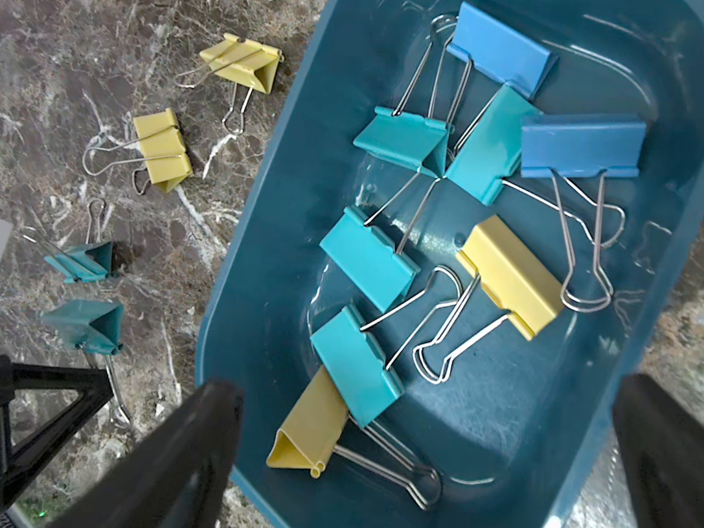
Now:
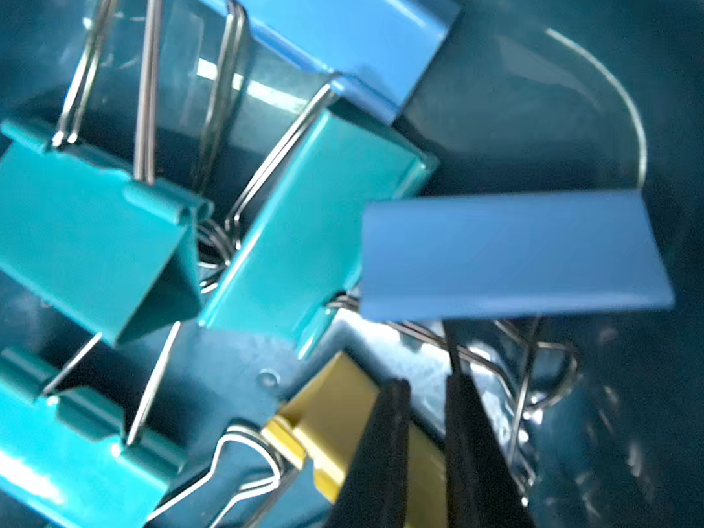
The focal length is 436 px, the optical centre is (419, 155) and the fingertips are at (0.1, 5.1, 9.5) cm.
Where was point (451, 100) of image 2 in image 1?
[563, 94]
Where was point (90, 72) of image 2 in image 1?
[411, 90]
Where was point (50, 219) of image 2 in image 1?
[390, 133]
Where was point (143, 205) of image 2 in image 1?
[430, 124]
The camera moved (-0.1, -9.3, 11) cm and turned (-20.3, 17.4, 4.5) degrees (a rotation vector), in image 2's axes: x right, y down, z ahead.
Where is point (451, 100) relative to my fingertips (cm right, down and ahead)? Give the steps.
Same point in image 1: (563, 94)
Lens distortion: small
With the camera's turn undone = (563, 94) rotated by (20.3, -17.4, -4.5) degrees = (421, -79)
Shift in y = -79 − 100 = -179 px
Pixels from centre = -79 − 155 = -234 px
Depth = (focal length × move down − pixels from centre × move ahead) / shift = (436 × (-9.3) − (-234) × 11) / (-179) = (-4054.8 − (-2574)) / (-179) = -1480.8 / (-179) = 8.3 cm
Right of the camera = (x − centre x) × depth / focal length = (451 − 419) × 8.3 / 436 = 0.6 cm
Down from the camera = (y − centre y) × depth / focal length = (100 − 155) × 8.3 / 436 = -1.0 cm
Offset = (right, down, depth) − fingertips = (0.6, -1.0, 8.3) − (0.1, 5.1, 9.5) = (0.5, -6.1, -1.2) cm
Is that point where the fingertips would close? no
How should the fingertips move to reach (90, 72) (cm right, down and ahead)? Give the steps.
Same point in image 1: (411, 90)
Lens distortion: small
With the camera's turn undone = (411, 90) rotated by (20.3, -17.4, -4.5) degrees = (248, -89)
Shift in y = -89 − 72 = -161 px
Pixels from centre = -89 − 155 = -244 px
Depth = (focal length × move down − pixels from centre × move ahead) / shift = (436 × (-9.3) − (-244) × 11) / (-161) = (-4054.8 − (-2684)) / (-161) = -1370.8 / (-161) = 8.5 cm
Right of the camera = (x − centre x) × depth / focal length = (90 − 419) × 8.5 / 436 = -6.4 cm
Down from the camera = (y − centre y) × depth / focal length = (72 − 155) × 8.5 / 436 = -1.6 cm
Offset = (right, down, depth) − fingertips = (-6.4, -1.6, 8.5) − (0.1, 5.1, 9.5) = (-6.5, -6.7, -1.0) cm
Is that point where the fingertips would close? no
